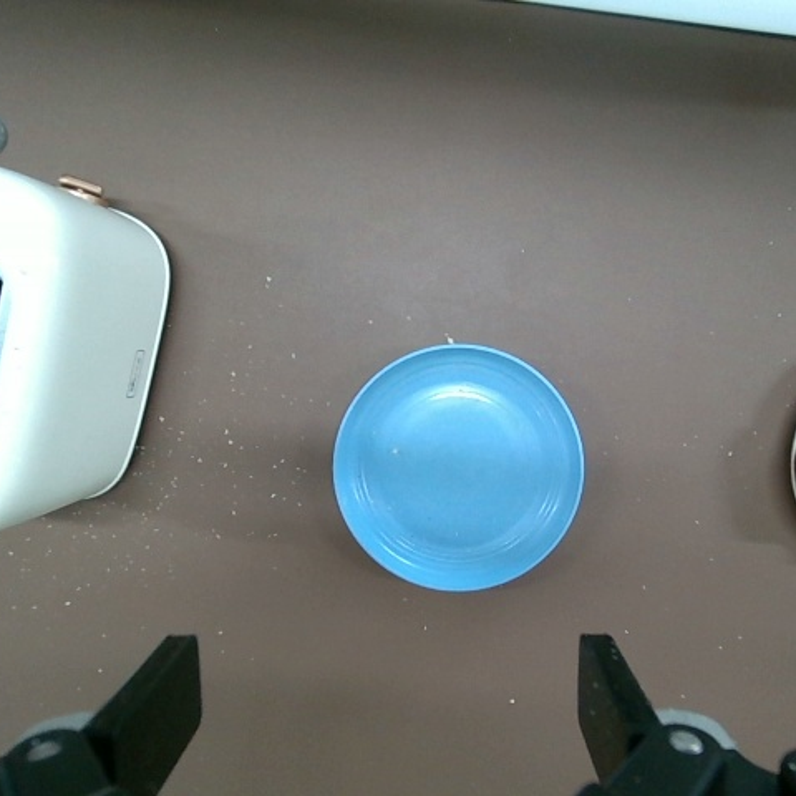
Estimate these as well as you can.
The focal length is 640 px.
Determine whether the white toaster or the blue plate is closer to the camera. the white toaster
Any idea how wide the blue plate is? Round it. approximately 0.20 m
